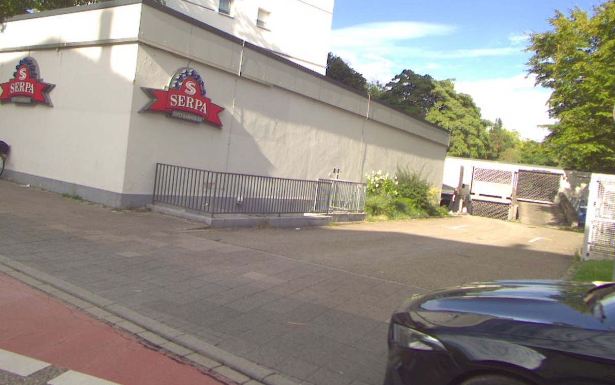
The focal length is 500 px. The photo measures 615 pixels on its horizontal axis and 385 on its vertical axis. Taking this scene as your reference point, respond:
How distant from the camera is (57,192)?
39.4ft

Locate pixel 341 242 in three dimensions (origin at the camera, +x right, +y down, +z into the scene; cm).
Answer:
(72, 104, 1097)

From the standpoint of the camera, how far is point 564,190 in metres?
39.2

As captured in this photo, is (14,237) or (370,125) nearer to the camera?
(14,237)

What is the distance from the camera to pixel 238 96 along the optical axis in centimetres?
1349

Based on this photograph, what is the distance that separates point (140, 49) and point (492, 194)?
3551 cm

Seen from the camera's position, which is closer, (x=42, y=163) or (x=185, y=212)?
(x=185, y=212)

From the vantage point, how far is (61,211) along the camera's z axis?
9639 millimetres

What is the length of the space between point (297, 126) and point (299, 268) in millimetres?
9252

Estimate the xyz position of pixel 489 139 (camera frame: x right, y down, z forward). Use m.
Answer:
(23.32, -6.61, 66.37)

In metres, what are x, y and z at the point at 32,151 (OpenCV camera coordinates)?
(-7.27, -1.04, 12.72)

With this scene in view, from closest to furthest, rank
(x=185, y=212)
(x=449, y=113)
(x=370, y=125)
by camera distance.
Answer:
(x=185, y=212), (x=370, y=125), (x=449, y=113)

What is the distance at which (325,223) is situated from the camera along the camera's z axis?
559 inches

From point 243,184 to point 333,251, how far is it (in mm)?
5324

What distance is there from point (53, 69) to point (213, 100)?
414 centimetres

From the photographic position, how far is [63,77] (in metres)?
12.0

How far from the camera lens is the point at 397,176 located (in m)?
23.6

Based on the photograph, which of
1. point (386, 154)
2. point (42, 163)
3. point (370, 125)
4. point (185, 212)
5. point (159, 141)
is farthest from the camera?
point (386, 154)

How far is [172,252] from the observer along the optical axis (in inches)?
294

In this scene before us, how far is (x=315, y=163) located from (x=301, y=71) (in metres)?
3.11

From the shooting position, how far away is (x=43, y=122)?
12.5m

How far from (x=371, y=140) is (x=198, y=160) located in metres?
10.1

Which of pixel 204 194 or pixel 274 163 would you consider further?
pixel 274 163
